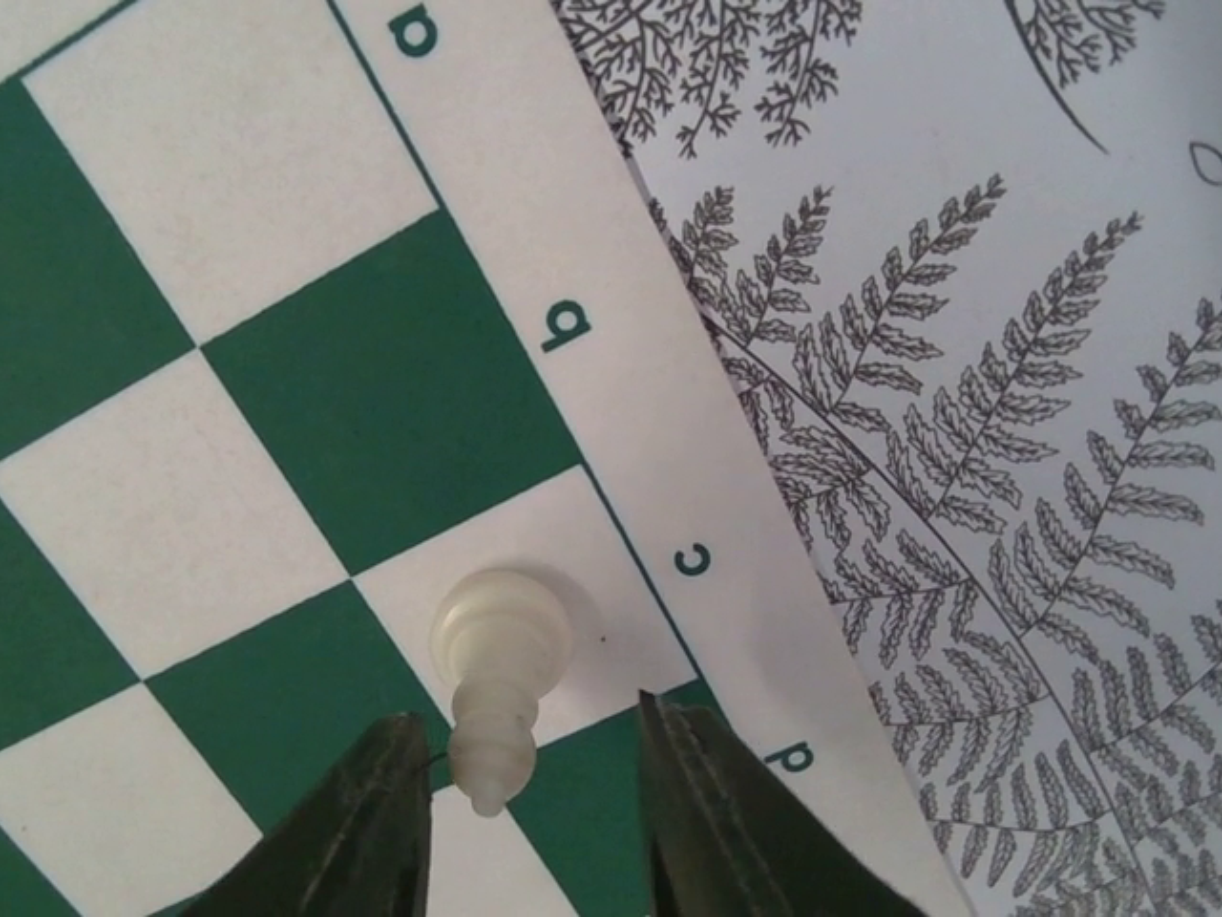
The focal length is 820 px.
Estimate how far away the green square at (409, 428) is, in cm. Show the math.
Physical size ≈ 3.6 cm
Edge pixels: (323, 277), (461, 520)
Apparent size = sqrt((461 - 323)^2 + (520 - 277)^2) = 279 px
Depth = focal length * physical size / apparent size = 820 * 3.6 / 279 = 10.6 cm
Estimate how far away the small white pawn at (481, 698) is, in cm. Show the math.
Physical size ≈ 2.9 cm
Edge pixels: (454, 782), (523, 575)
Apparent size = sqrt((523 - 454)^2 + (782 - 575)^2) = 218 px
Depth = focal length * physical size / apparent size = 820 * 2.9 / 218 = 10.9 cm
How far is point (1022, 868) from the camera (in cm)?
13.1
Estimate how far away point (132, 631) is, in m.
0.12
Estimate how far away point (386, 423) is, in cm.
10.8
